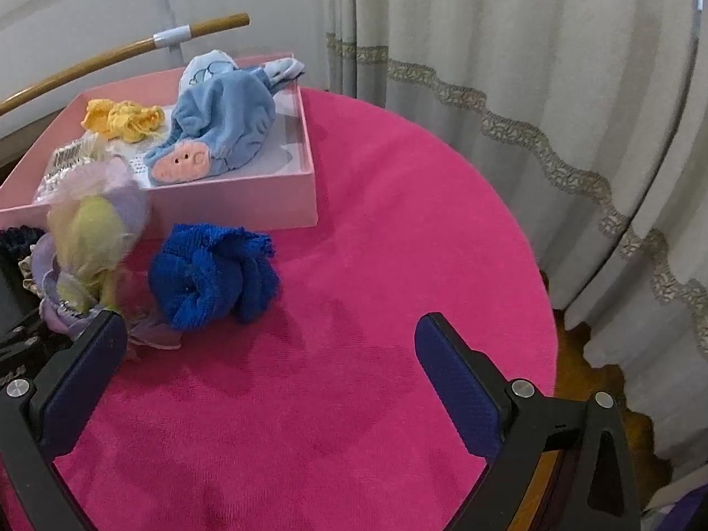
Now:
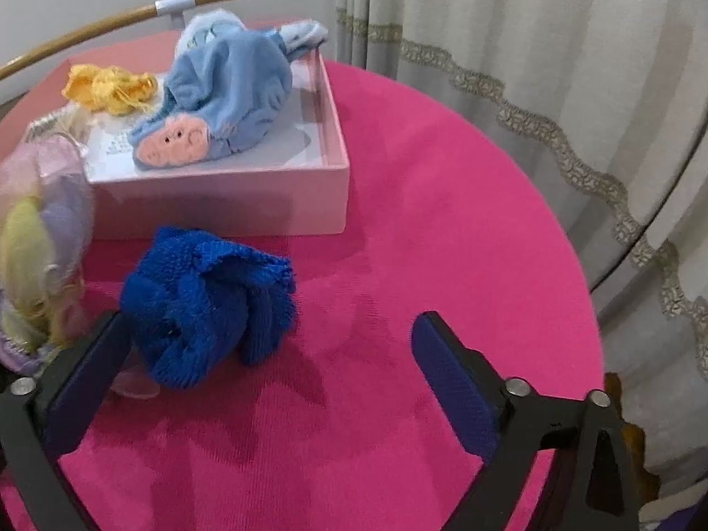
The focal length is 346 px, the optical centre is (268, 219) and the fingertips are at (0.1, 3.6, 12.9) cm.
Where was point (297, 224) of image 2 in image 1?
[279, 220]
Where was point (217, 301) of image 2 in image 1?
[220, 267]
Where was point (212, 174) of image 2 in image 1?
[212, 183]
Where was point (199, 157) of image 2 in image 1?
[203, 174]
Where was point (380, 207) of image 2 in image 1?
[347, 205]
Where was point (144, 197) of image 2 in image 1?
[159, 204]
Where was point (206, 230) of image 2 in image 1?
[210, 223]
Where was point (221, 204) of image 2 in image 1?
[220, 208]
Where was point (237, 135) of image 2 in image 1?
[232, 155]
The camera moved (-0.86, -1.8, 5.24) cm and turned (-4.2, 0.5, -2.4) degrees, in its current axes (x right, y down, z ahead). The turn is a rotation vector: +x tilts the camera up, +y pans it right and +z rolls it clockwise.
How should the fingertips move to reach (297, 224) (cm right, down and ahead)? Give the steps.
Same point in image 1: (279, 220)
Lens distortion: small
Corrected for the turn = (279, 220) rotated by (4.2, -0.5, 2.4) degrees = (276, 195)
Shift in y = 195 - 224 = -29 px
Pixels from centre = 195 - 219 = -24 px
Depth = (focal length × move down - pixels from centre × move ahead) / shift = (346 × (-1.8) - (-24) × 5.24) / (-29) = (-622.8 - (-125.76)) / (-29) = -497.04 / (-29) = 17.1 cm
Right of the camera = (x - centre x) × depth / focal length = (297 - 268) × 17.1 / 346 = 1.4 cm
Down from the camera = (y - centre y) × depth / focal length = (224 - 219) × 17.1 / 346 = 0.2 cm
From the fingertips = (right, down, depth) - fingertips = (1.4, 0.2, 17.1) - (0.1, 3.6, 12.9) = (1.3, -3.4, 4.2) cm
Would closing now pinch that exact spot? no
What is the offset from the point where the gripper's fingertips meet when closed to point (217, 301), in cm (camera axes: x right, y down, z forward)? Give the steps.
Same point in image 1: (220, 267)
Lens distortion: small
Corrected for the turn = (220, 267) rotated by (4.2, -0.5, 2.4) degrees = (216, 239)
Shift in y = 239 - 301 = -62 px
Pixels from centre = 239 - 219 = 20 px
Depth = (focal length × move down - pixels from centre × move ahead) / shift = (346 × (-1.8) - 20 × 5.24) / (-62) = (-622.8 - 104.8) / (-62) = -727.6 / (-62) = 11.7 cm
Right of the camera = (x - centre x) × depth / focal length = (217 - 268) × 11.7 / 346 = -1.7 cm
Down from the camera = (y - centre y) × depth / focal length = (301 - 219) × 11.7 / 346 = 2.8 cm
From the fingertips = (right, down, depth) - fingertips = (-1.7, 2.8, 11.7) - (0.1, 3.6, 12.9) = (-1.8, -0.8, -1.2) cm
Would closing now pinch that exact spot? maybe
